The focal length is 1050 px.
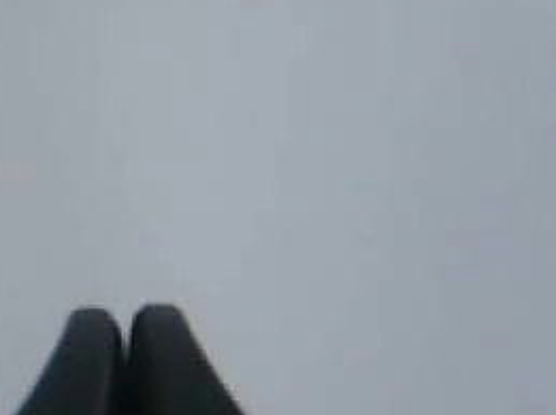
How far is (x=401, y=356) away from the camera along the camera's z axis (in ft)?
2.062

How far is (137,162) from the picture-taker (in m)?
0.593

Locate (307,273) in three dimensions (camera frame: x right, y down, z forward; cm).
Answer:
(1.6, 3.7, 61.5)

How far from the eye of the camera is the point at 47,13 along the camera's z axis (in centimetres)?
57.3

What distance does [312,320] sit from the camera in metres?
0.619

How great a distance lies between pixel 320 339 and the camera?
621mm

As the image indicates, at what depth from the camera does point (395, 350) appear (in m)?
0.627

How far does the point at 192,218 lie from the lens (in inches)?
23.70

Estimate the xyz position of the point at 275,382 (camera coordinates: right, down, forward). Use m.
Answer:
(-0.002, 0.099, 0.621)

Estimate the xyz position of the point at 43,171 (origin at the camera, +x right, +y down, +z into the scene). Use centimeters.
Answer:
(-13.3, -2.0, 58.7)

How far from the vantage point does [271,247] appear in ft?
2.003

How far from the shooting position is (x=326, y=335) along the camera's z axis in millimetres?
621
